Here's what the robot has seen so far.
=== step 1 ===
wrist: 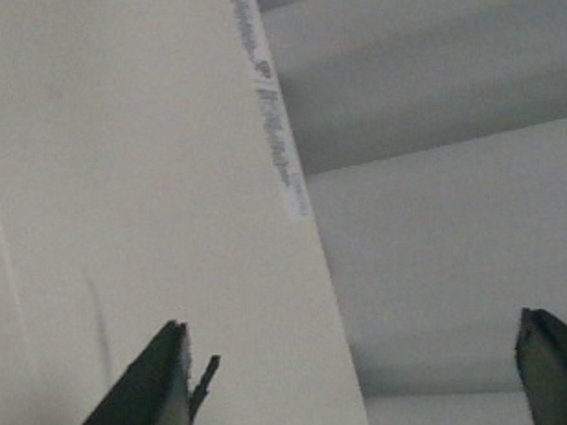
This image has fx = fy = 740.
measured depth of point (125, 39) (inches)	8.7
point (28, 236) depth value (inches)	6.4
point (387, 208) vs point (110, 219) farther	point (387, 208)
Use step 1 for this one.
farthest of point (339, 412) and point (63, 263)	point (339, 412)
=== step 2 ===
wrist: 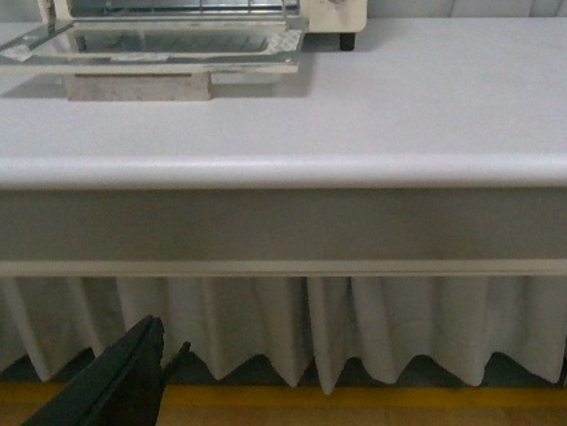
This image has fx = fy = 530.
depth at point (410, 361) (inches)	39.9
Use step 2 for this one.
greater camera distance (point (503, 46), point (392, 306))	point (392, 306)
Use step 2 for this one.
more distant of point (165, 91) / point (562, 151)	point (165, 91)
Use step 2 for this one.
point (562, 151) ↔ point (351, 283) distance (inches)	21.2
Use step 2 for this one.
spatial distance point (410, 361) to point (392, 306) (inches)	6.2
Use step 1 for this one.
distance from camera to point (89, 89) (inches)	7.8
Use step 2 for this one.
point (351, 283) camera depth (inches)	35.4
